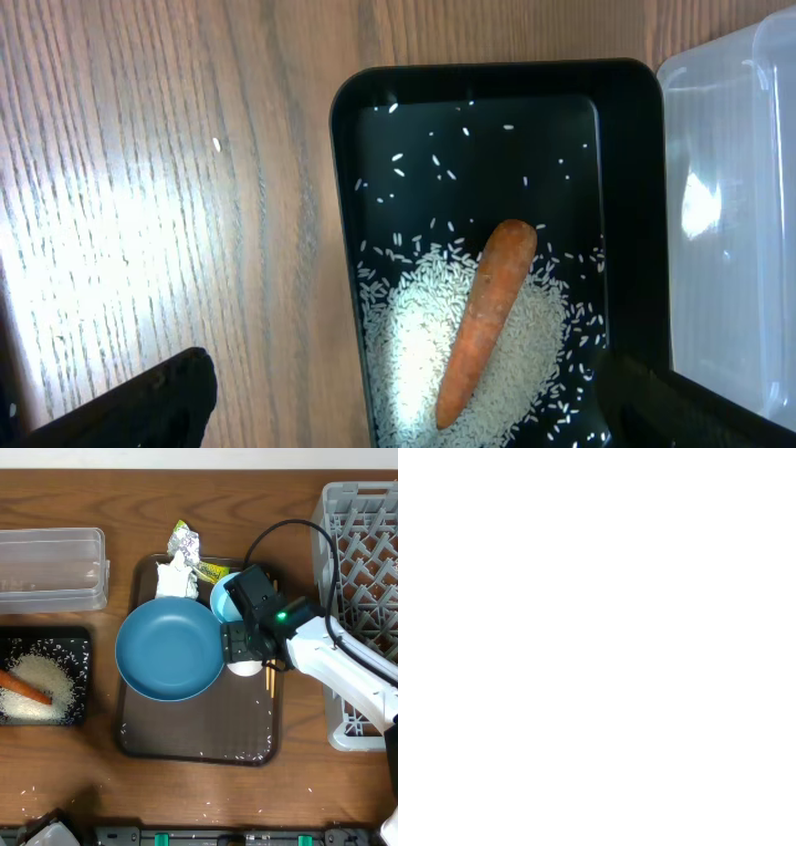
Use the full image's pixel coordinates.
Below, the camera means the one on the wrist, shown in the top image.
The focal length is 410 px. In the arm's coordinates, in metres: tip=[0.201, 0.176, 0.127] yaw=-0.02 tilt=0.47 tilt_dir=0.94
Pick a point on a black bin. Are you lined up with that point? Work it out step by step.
Black bin: at (497, 92)
Spot straight below the gripper: (329, 265)
Offset right in the image ≈ 0.096 m
Offset up in the image ≈ 0.101 m
Image right, in the arm's axes = (cos(yaw), sin(yaw)) = (cos(-0.02), sin(-0.02)) = (1.000, -0.020)
Image up, in the arm's axes = (-sin(yaw), cos(yaw)) = (0.020, 1.000)
Move = offset right * image right + offset up * image up = 0.096 * (1.000, -0.020) + 0.101 * (0.020, 1.000) = (0.098, 0.099) m
Target = tip + move = (0.201, 0.176) + (0.098, 0.099) = (0.299, 0.275) m
Length of the move = sqrt(0.098^2 + 0.099^2) = 0.139 m
Lined up (within 0.02 m)? 0.139 >= 0.02, so no
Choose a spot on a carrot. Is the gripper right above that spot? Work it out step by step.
Carrot: at (488, 316)
Spot straight below the gripper: (329, 265)
Offset right in the image ≈ 0.085 m
Offset up in the image ≈ -0.027 m
Image right, in the arm's axes = (cos(yaw), sin(yaw)) = (cos(-0.02), sin(-0.02)) = (1.000, -0.020)
Image up, in the arm's axes = (-sin(yaw), cos(yaw)) = (0.020, 1.000)
Move = offset right * image right + offset up * image up = 0.085 * (1.000, -0.020) + (-0.027) * (0.020, 1.000) = (0.084, -0.029) m
Target = tip + move = (0.201, 0.176) + (0.084, -0.029) = (0.285, 0.147) m
Length of the move = sqrt(0.084^2 + (-0.029)^2) = 0.089 m
Lined up (within 0.02 m)? 0.089 >= 0.02, so no
